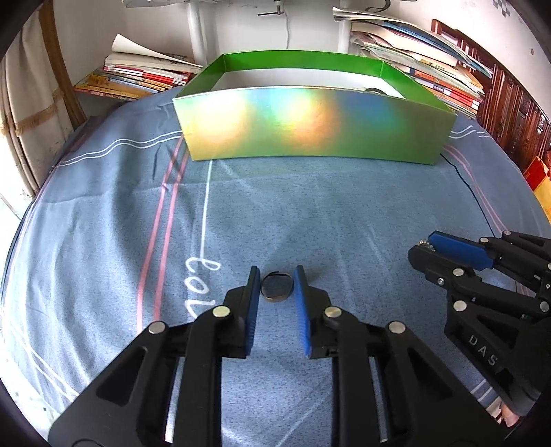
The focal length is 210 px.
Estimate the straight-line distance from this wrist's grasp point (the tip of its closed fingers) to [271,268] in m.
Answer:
0.006

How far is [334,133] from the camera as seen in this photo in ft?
0.57

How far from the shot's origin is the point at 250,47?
413 millimetres

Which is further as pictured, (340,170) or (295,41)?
(295,41)

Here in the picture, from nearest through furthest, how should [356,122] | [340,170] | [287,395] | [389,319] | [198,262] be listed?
[287,395]
[389,319]
[198,262]
[356,122]
[340,170]

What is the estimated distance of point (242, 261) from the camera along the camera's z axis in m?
0.14

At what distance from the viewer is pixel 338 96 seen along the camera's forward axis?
0.470 ft

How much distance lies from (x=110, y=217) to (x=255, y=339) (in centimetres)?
17.4

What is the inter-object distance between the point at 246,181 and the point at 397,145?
153 mm

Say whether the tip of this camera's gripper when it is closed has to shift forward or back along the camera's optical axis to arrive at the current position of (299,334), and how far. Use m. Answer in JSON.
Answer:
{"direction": "back", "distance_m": 0.022}

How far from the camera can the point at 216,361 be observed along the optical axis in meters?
0.05

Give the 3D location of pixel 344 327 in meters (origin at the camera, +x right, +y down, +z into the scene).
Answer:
(0.025, 0.039, 0.066)

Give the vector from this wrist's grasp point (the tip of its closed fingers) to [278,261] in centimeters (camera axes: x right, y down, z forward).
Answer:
(0.3, -0.7, 0.8)

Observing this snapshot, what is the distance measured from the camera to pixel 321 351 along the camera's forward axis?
6.3 centimetres

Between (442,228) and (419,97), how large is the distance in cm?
17.5

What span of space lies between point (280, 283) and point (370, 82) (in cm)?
35.6

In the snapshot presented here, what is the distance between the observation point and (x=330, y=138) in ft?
0.59

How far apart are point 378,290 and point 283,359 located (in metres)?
0.07

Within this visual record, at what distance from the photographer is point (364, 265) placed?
13.3 centimetres

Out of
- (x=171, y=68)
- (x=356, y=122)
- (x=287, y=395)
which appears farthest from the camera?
(x=171, y=68)

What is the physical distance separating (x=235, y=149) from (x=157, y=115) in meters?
0.21

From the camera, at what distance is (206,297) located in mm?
123

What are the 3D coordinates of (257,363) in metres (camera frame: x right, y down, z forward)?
(-0.010, 0.082, 0.099)

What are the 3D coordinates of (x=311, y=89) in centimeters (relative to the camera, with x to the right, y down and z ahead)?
(2.7, -9.9, 14.0)

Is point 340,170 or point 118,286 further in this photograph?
point 340,170

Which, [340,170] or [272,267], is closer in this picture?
[272,267]

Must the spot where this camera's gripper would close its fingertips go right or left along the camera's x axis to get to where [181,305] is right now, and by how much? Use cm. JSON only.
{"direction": "left", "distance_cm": 6.0}
